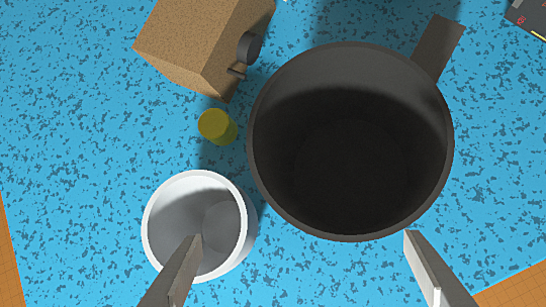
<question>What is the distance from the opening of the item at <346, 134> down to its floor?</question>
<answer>About 132 millimeters</answer>
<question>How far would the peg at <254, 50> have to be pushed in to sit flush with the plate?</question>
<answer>About 10 millimeters</answer>
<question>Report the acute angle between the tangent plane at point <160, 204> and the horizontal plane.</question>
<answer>About 88 deg</answer>
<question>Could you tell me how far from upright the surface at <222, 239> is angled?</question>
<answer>About 90 deg</answer>
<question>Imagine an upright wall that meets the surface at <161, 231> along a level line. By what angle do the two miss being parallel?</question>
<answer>About 3 deg</answer>
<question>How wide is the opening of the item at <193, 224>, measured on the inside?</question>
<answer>About 65 millimeters</answer>
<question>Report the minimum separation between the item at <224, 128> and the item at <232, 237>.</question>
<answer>About 36 millimeters</answer>
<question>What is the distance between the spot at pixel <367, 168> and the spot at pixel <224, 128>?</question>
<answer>About 122 millimeters</answer>
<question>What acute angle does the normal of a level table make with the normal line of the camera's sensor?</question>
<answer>About 16 deg</answer>
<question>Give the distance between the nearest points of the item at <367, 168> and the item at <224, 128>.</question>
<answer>About 53 millimeters</answer>
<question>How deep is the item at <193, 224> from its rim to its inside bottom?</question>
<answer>About 73 millimeters</answer>
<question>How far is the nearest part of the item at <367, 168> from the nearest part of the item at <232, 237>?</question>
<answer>About 23 millimeters</answer>
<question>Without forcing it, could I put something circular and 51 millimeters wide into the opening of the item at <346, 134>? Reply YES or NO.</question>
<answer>YES</answer>
